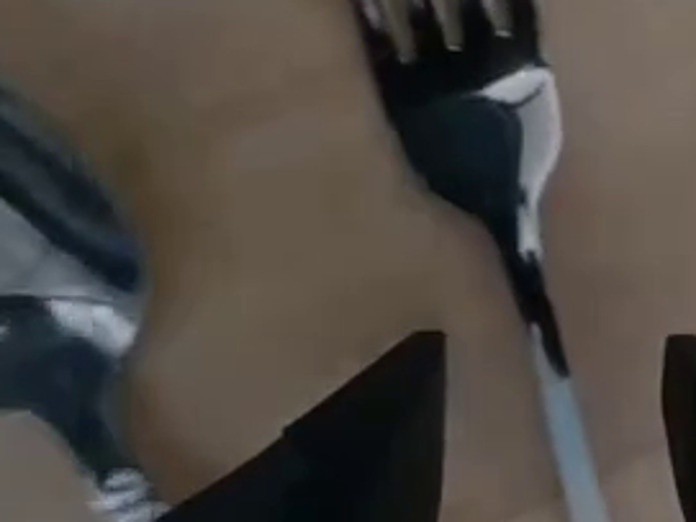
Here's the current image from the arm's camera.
Q1. Report the depth value at the point at (32, 405). Report lengths in centimetres. A rough figure will do. Reply in plain English.
A1. The distance between the lens and the point at (32, 405) is 11 cm.

Q2. Could you estimate how far the point at (389, 299) is from the camera (centimetres)? A rough figure will do. Reply in plain English.
A2. The point at (389, 299) is at a depth of 12 cm.

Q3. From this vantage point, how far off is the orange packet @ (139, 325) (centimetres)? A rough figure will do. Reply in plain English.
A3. I can't see the orange packet here.

Q4. Point to the fork.
A4. (481, 147)

